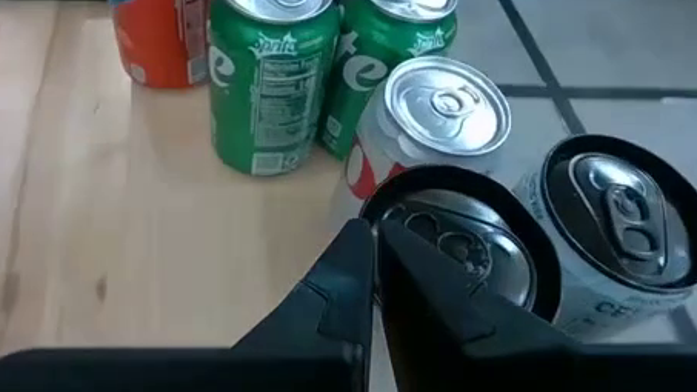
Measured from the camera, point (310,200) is 30.9 centimeters away.
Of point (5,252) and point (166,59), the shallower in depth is point (166,59).
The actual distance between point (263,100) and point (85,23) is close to 42.9 centimeters.
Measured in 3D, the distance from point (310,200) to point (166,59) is 12.6 centimeters.
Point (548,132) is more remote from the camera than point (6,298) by 142.1 centimeters.
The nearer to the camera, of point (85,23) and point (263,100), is point (263,100).
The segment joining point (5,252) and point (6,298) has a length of 4.1 centimeters.
